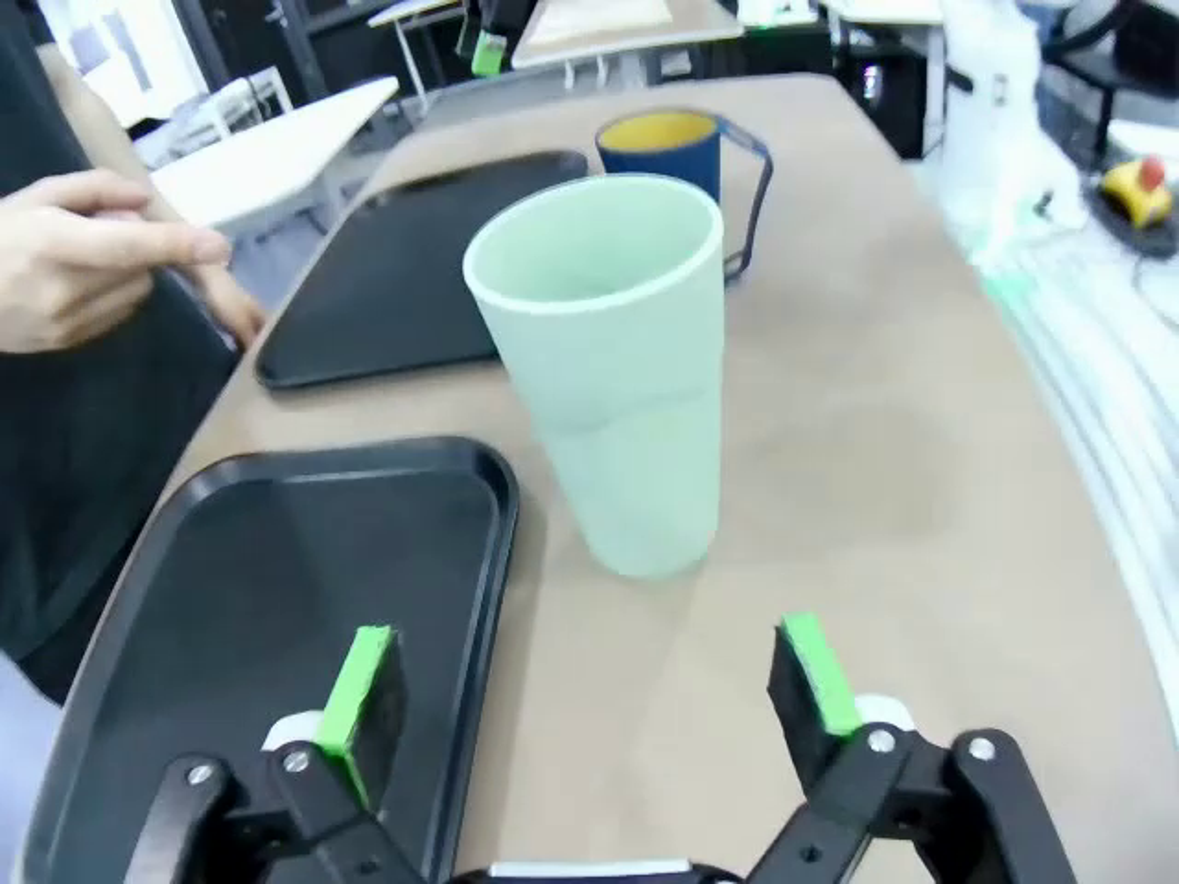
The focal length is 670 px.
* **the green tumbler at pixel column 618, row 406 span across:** 7.5 centimeters
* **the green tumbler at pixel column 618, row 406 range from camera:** 21.5 centimeters
